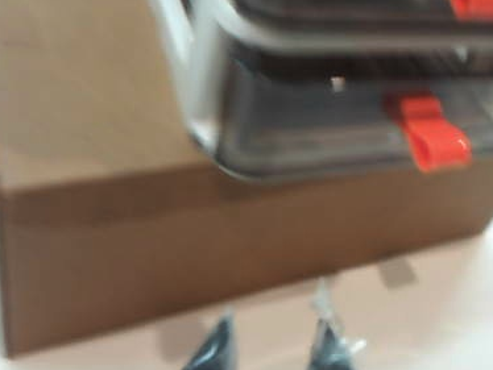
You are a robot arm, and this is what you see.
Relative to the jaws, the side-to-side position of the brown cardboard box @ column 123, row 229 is 0.060 metres left.
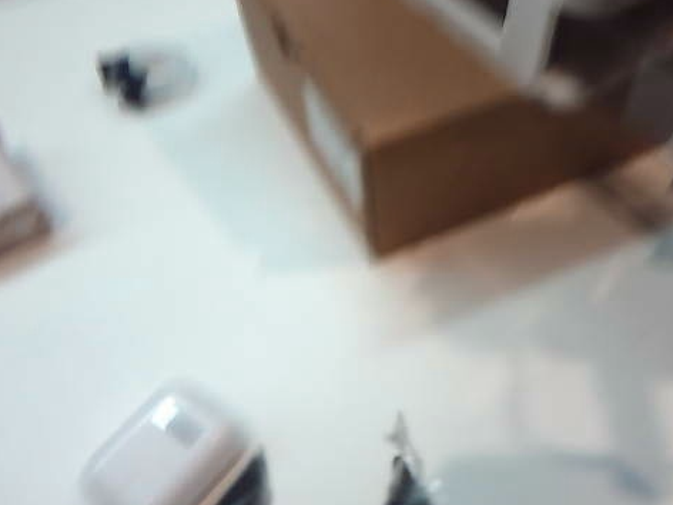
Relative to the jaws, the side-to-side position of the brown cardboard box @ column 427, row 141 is 0.022 metres right.
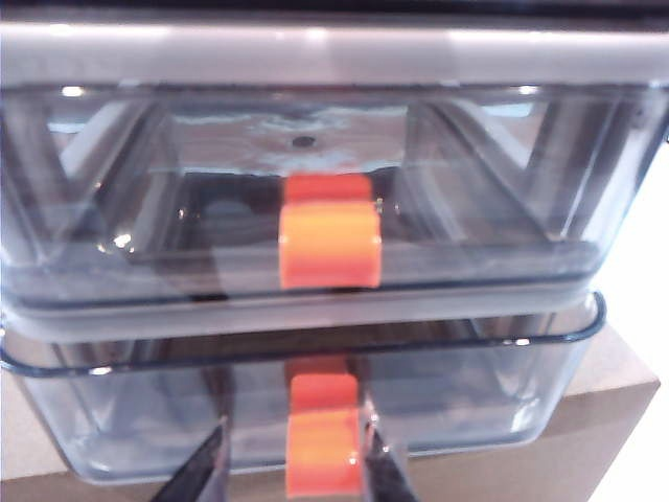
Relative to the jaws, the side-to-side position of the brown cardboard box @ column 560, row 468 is 0.088 metres right.
